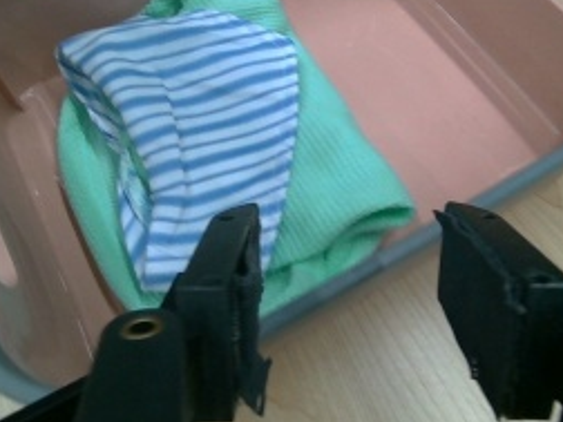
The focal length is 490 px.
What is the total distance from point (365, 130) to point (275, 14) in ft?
0.24

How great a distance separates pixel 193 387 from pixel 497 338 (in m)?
0.05

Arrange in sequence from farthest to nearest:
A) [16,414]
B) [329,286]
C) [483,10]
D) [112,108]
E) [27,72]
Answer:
[483,10] > [27,72] > [112,108] > [329,286] > [16,414]

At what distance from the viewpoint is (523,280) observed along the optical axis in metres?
0.07

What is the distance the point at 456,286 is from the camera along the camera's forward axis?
0.09 metres

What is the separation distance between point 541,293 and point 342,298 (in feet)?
0.20

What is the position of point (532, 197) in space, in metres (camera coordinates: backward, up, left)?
(-0.238, 0.007, -0.127)

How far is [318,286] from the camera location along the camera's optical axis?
0.394ft

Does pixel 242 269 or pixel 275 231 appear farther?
pixel 275 231

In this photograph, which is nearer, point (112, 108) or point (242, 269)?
point (242, 269)

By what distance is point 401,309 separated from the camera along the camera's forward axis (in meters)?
0.21

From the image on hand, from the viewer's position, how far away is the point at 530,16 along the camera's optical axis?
0.24 m

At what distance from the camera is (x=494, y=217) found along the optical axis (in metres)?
0.09

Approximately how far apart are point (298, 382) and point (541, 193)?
155 millimetres

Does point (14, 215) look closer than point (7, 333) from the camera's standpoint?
No

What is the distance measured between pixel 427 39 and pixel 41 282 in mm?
234

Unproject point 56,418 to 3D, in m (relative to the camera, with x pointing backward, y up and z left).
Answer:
(-0.065, -0.027, 0.029)

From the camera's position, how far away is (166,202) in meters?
0.19

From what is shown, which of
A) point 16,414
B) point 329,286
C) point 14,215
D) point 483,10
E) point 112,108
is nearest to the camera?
point 16,414

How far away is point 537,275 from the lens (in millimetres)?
70

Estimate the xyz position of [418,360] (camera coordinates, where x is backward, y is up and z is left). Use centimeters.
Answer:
(-20.1, -6.3, -5.8)

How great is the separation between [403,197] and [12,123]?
0.18 m

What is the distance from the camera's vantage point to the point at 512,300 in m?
0.07
